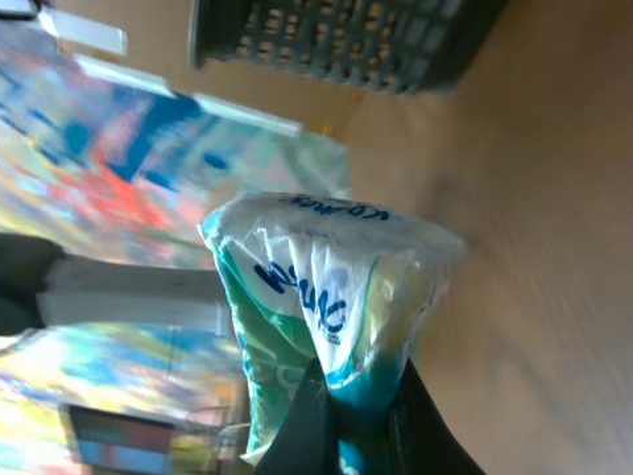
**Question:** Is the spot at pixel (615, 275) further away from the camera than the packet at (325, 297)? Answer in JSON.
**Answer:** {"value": true}

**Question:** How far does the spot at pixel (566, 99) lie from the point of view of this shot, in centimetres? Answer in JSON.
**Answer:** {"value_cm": 28.9}

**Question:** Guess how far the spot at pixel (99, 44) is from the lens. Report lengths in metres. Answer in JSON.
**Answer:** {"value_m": 0.873}

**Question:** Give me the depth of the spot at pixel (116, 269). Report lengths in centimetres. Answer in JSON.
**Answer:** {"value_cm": 49.0}

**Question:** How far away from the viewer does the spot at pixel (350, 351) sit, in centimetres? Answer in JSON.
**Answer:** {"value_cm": 7.8}

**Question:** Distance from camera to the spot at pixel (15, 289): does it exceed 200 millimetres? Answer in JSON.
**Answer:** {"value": true}

